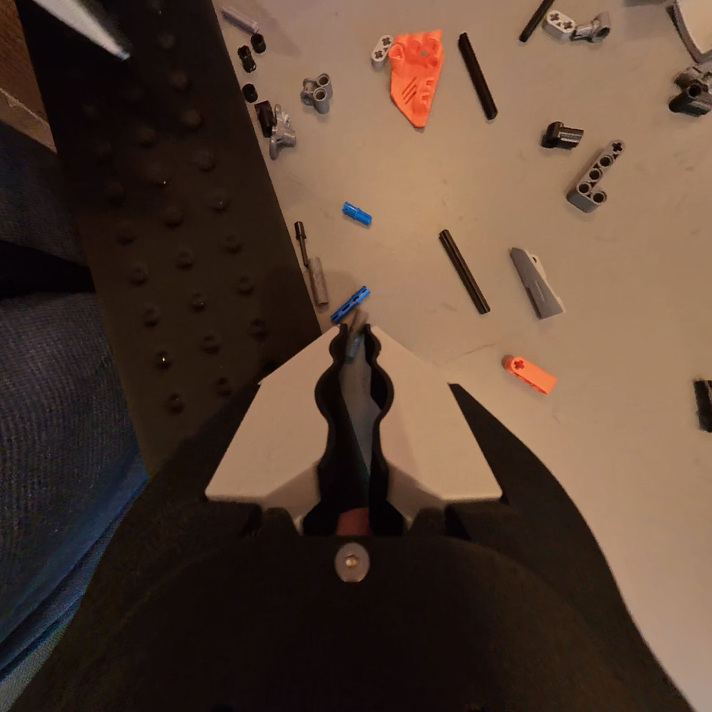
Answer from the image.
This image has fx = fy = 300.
the depth at the small grey pin at <356, 333> (centimetres)?
15.4
i need the depth for the orange panel at <416, 77>
(Unit: centimetres)
15.9
i need the depth for the blue pin at <350, 304>
(Unit: centimetres)
15.2
Please report the distance between the lens and the grey sleeve at <319, 281>. (Unit: centimetres)
15.3
